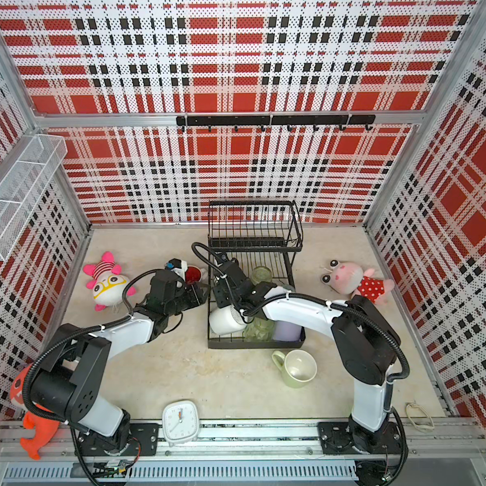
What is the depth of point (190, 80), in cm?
83.9
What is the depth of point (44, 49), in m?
0.783
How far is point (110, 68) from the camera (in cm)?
82.0
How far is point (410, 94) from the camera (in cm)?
87.3
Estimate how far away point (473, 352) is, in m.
0.779
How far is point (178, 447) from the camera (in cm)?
74.0
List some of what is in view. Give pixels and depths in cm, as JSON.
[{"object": "white square alarm clock", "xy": [180, 419], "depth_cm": 75.4}, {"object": "beige rubber band loop", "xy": [429, 428], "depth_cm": 73.9}]
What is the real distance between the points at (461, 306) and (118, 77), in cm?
113.5
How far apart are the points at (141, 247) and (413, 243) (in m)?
0.968
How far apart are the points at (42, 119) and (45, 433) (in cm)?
86.7
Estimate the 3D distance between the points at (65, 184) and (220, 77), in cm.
65.9
